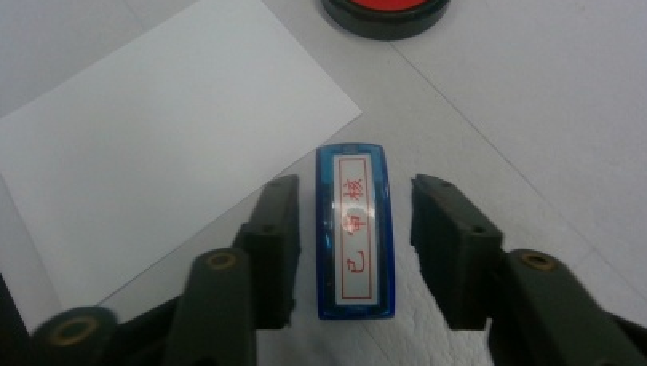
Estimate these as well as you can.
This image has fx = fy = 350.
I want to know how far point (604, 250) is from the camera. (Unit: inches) 5 inches.
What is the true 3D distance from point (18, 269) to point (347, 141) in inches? 6 inches.
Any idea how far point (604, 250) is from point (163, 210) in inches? 7 inches.
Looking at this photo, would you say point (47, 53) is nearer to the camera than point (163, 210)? No.
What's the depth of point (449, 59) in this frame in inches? 7 inches.
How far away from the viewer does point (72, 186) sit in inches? 6 inches.
